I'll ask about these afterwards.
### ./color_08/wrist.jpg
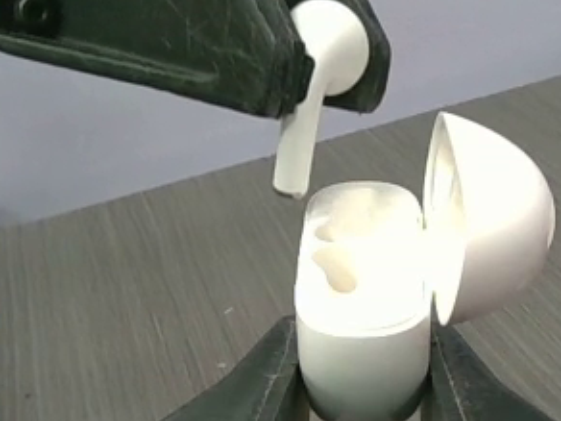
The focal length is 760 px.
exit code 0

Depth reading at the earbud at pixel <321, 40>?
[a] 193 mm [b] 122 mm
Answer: b
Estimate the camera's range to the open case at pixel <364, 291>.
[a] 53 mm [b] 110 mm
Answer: b
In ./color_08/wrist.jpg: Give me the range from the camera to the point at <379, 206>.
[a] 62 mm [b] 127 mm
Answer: b
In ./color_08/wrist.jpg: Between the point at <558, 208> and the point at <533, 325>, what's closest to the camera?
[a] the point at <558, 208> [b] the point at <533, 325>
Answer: b
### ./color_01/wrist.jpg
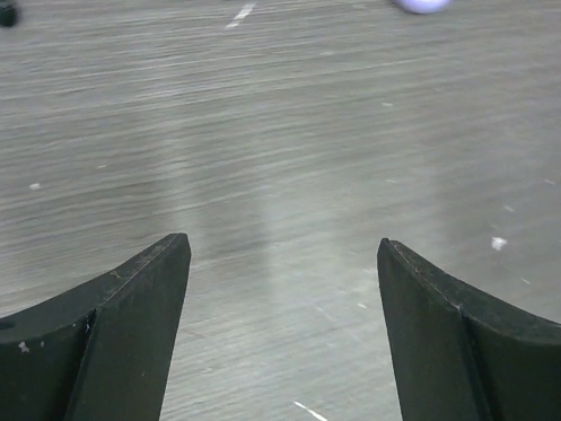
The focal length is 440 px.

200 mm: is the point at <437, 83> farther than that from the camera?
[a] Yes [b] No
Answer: a
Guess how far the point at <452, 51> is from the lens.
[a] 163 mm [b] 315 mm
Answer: b
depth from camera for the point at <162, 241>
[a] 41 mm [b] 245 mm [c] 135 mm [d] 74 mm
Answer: c
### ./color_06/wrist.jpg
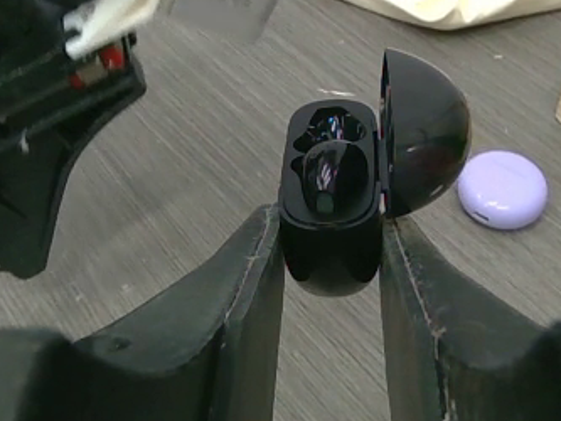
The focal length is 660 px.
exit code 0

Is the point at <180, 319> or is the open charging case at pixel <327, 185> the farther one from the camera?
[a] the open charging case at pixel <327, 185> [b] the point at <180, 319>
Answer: a
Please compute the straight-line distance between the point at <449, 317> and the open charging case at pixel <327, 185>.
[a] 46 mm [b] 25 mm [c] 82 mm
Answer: a
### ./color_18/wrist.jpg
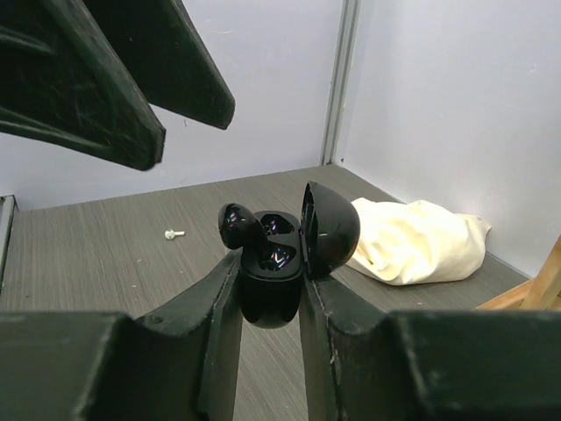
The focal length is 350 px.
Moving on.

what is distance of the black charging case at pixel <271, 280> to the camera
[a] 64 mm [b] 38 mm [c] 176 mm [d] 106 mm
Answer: d
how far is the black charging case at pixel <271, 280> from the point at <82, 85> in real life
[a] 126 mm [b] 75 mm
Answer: b
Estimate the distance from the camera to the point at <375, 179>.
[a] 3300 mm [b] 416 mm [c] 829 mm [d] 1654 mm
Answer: c
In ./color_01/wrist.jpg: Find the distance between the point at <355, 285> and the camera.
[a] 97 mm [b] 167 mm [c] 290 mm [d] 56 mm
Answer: c
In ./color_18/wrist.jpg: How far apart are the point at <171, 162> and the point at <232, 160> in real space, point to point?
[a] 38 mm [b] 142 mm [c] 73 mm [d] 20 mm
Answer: b
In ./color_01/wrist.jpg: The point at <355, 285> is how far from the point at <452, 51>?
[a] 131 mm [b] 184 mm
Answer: b
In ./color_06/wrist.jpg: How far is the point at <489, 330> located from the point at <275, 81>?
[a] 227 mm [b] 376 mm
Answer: b
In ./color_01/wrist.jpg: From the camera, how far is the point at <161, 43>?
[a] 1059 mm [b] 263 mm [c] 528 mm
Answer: b
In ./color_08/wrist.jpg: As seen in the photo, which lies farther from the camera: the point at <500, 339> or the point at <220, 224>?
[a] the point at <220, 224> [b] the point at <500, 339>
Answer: a
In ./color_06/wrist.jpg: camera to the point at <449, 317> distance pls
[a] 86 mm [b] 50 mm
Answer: a
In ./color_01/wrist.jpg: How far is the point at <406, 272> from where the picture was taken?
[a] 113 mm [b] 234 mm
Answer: a
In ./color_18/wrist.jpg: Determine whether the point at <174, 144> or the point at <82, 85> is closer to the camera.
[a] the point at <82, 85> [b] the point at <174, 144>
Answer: a
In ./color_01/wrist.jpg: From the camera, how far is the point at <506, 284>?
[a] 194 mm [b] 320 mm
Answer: b
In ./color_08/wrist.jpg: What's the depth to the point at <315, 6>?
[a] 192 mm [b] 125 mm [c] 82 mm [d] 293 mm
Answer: b
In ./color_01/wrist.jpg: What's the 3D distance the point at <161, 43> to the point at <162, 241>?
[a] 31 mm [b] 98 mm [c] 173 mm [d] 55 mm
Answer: c
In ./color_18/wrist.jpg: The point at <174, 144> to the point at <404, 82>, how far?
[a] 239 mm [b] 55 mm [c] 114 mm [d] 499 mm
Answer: d
